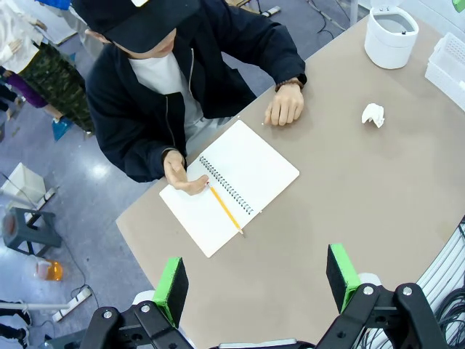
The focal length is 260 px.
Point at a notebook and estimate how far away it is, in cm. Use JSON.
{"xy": [232, 185], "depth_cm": 60.6}
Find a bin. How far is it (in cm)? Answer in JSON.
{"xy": [391, 37], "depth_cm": 50.1}
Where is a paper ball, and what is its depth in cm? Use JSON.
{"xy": [374, 113], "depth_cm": 55.4}
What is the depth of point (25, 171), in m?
1.700
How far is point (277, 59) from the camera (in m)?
0.634
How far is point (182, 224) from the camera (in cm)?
60.6
